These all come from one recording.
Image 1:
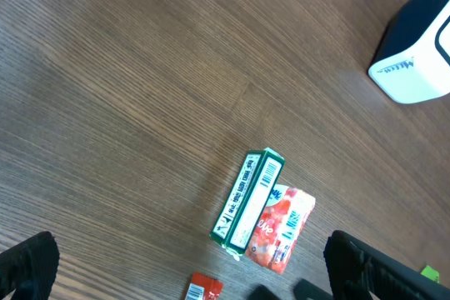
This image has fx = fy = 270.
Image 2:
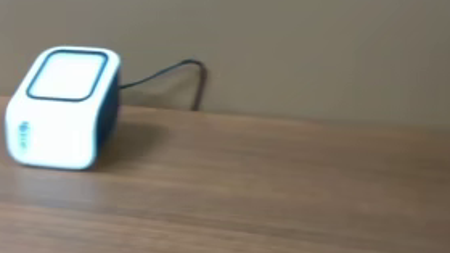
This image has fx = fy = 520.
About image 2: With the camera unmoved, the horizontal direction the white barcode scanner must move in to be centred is right.
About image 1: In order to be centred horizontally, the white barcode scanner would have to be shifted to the left.
